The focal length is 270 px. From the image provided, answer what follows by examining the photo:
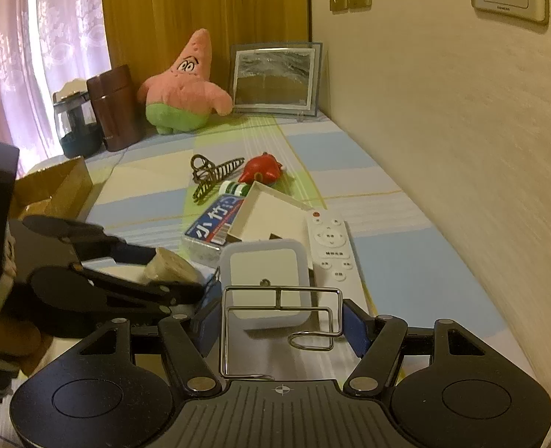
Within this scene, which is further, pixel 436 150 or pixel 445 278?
pixel 436 150

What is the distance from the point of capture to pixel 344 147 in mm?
459

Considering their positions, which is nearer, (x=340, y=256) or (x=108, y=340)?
(x=108, y=340)

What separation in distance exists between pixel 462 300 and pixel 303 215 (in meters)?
0.188

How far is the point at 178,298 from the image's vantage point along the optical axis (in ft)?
0.638

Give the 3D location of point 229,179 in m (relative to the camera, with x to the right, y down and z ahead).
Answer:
(-0.067, -0.065, 0.397)

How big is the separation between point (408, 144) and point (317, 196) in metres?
0.142

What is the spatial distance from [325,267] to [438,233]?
0.158 m

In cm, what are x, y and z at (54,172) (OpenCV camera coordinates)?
(-42.1, -10.4, 39.7)

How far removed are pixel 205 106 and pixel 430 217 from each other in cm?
47.7

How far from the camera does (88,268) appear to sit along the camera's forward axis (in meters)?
0.146

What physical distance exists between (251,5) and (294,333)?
2.246 feet

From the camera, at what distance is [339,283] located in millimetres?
217

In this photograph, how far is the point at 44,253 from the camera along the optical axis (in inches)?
5.32

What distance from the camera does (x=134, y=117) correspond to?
1.823ft

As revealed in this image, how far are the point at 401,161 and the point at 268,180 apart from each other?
0.186 metres

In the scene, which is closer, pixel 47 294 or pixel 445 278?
pixel 47 294

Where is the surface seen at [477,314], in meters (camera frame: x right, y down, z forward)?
(0.185, 0.080, 0.194)

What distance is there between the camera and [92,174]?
0.480m

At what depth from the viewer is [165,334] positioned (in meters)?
0.077

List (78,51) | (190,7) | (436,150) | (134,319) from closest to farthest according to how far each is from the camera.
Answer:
(134,319), (436,150), (190,7), (78,51)

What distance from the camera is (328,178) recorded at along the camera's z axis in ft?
1.255

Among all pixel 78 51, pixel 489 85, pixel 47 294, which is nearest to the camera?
pixel 47 294
